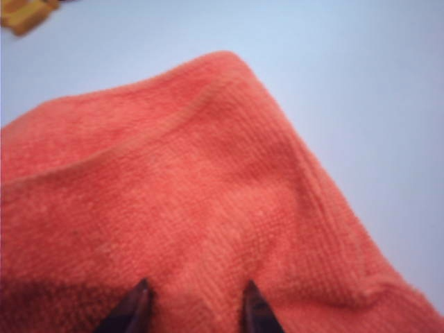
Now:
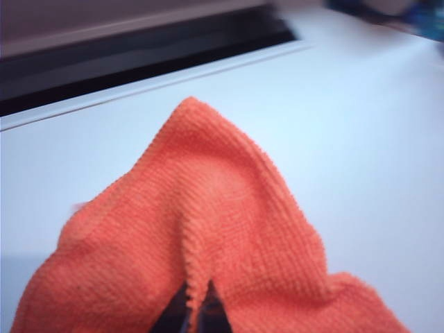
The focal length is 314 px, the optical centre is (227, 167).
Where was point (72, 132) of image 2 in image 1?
out of view
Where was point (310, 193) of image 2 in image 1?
out of view
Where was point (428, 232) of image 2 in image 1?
out of view
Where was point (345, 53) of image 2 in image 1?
out of view
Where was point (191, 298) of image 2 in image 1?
on the gripper
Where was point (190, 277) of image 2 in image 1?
moved
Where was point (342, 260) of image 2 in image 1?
out of view
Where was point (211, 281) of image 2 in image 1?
on the gripper
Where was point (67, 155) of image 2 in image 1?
out of view
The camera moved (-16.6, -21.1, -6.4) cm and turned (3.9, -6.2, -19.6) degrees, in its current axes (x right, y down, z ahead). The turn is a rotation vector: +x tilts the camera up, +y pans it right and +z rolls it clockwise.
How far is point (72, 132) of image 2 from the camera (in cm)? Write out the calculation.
In image 1: out of view, so can't triangulate
Depth ≈ 26.6 cm
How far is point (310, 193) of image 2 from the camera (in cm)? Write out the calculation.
In image 1: out of view, so can't triangulate
Depth ≈ 27.7 cm
